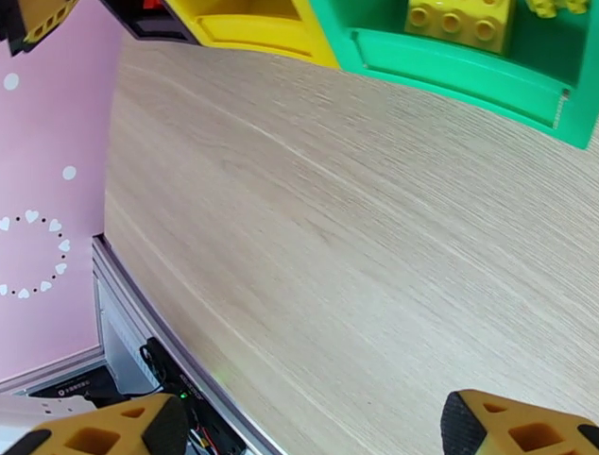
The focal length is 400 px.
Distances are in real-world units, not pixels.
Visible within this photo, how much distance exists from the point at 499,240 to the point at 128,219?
0.43 meters

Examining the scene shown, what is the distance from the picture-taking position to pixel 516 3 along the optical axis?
14.0 cm

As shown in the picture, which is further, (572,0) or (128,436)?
(572,0)

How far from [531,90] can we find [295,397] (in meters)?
0.29

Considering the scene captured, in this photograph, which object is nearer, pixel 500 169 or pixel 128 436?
pixel 128 436

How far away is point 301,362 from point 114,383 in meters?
0.62

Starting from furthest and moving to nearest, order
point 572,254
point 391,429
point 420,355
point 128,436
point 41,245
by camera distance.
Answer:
point 41,245 > point 391,429 > point 420,355 > point 572,254 > point 128,436

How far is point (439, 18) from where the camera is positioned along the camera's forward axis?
0.15 metres

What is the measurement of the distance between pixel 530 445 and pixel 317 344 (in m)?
0.22

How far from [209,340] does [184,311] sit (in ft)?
0.15

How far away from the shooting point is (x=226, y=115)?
298 millimetres

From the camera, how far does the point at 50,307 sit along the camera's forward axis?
1.966 ft

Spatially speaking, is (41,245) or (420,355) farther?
(41,245)

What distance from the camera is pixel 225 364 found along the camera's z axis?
38.2 centimetres

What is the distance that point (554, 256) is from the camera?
0.16m

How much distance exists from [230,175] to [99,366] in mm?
648

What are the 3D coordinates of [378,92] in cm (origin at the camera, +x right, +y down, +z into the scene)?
(4.3, -7.5, 20.8)

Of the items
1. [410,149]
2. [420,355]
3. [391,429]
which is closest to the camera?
[410,149]

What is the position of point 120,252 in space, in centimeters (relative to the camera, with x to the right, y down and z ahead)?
(-25.0, 3.6, 51.5)

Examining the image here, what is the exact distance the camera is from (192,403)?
437mm

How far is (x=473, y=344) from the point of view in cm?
20.0

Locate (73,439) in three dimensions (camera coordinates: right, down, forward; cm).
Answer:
(-4.7, 4.4, 6.3)

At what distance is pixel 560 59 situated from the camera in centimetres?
13.6
